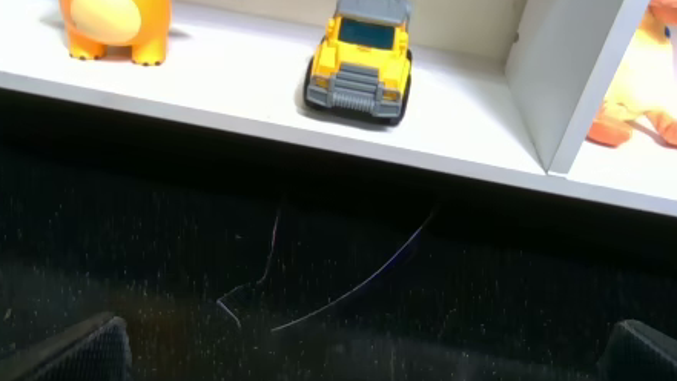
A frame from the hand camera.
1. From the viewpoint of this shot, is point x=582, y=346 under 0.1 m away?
No.
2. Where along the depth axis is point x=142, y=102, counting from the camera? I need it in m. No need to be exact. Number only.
0.30
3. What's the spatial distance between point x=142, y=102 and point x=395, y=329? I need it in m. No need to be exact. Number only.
0.20
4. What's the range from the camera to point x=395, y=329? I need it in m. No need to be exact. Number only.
0.30
